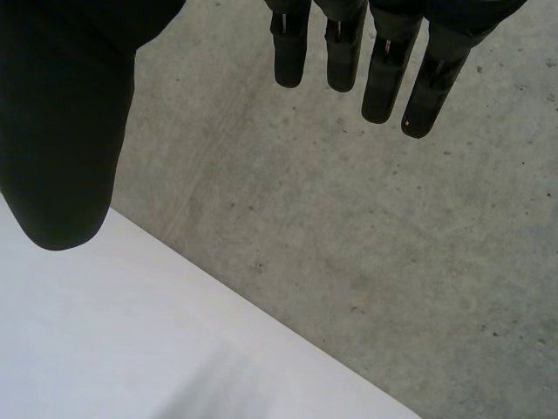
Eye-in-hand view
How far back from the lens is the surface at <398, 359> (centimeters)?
65.4
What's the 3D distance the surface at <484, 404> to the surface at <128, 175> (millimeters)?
841
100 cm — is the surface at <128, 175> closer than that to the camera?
Yep
